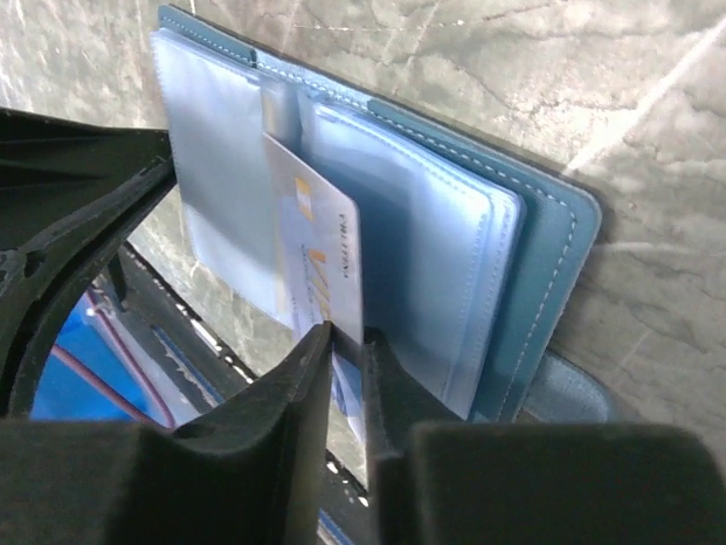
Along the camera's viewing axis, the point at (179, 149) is 18.2 cm out.
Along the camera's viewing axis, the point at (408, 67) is 11.0 cm out.
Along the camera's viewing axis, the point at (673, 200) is 8.3 cm out.
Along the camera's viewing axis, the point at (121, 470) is 3.2 cm out.
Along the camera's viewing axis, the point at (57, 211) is 16.4 cm out.
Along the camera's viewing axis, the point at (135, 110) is 23.1 cm out.
